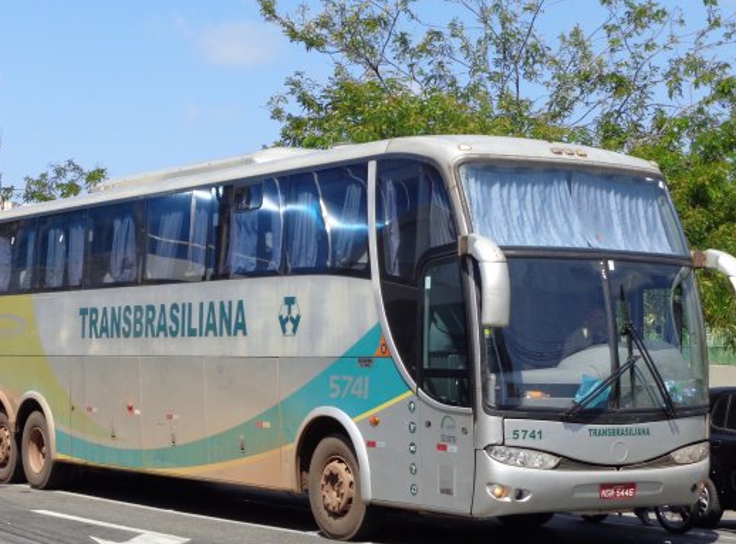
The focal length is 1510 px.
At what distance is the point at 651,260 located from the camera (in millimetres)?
13813

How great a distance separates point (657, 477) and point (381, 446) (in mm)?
2520

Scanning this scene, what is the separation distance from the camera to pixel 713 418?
16.7 meters

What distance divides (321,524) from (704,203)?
12410mm

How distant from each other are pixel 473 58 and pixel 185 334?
38.8 feet

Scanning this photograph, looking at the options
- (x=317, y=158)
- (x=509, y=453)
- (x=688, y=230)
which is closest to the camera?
(x=509, y=453)

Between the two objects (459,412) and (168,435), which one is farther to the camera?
(168,435)

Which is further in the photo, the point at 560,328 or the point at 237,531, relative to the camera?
the point at 237,531

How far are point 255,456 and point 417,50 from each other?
13.0m

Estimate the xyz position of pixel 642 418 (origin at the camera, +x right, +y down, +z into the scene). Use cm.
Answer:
(241, 128, 1330)

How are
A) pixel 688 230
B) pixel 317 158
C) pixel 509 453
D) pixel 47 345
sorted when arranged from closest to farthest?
1. pixel 509 453
2. pixel 317 158
3. pixel 47 345
4. pixel 688 230

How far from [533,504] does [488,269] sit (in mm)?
2163

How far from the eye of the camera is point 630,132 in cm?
2675

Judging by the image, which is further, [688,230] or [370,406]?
[688,230]

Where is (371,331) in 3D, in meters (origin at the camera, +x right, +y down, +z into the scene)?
(0.03, 0.56, 14.19)

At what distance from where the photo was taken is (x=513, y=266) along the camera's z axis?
515 inches

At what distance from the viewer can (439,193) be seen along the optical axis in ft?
44.2

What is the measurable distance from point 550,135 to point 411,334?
41.3ft

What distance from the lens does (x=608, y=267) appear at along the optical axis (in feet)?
44.2

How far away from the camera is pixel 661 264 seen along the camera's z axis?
13.9 meters

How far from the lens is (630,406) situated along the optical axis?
13.2 metres

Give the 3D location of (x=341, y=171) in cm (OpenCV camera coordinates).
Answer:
(-26, -99, 1489)

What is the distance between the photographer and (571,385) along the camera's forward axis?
1298cm
